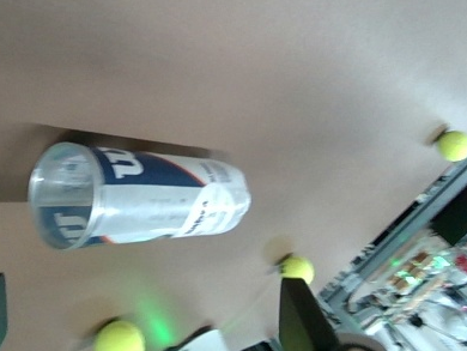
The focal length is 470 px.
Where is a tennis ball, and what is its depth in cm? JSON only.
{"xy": [119, 343], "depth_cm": 61.2}
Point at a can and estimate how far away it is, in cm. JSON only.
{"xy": [98, 194], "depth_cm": 31.2}
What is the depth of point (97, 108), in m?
0.349
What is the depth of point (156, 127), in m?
0.407
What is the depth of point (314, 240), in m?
1.008
